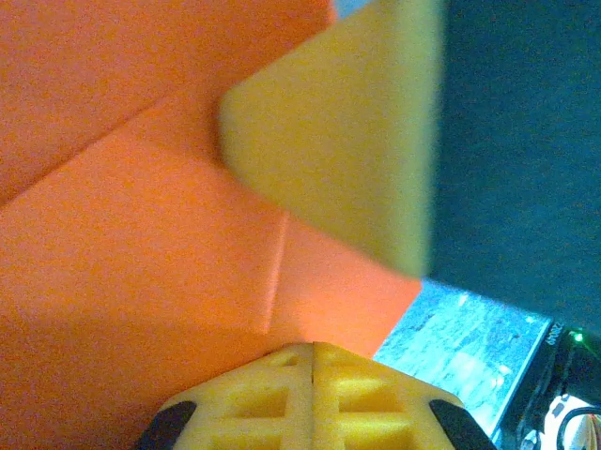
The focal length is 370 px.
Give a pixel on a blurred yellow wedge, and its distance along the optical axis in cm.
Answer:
(347, 141), 4.5 cm

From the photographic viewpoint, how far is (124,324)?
0.060m

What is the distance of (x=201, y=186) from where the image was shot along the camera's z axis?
6.5 cm

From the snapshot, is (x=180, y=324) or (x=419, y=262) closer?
(x=419, y=262)

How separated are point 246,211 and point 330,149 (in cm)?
3.0

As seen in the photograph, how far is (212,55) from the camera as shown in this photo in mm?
63

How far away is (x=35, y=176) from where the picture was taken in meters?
0.049

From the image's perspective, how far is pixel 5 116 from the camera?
0.046 meters

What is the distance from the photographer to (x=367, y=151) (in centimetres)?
4.4

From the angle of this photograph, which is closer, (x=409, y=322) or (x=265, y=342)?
(x=265, y=342)

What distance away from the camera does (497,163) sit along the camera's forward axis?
0.040 metres

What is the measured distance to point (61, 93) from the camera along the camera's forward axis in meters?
0.050

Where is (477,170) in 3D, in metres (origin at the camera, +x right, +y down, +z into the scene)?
(0.019, -0.006, 0.041)

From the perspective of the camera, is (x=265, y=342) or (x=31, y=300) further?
(x=265, y=342)

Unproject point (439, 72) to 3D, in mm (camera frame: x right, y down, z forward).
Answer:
(14, -16, 38)

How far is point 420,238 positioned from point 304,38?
0.051m

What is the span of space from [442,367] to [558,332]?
19.2 centimetres

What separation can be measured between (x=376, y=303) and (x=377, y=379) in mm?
42
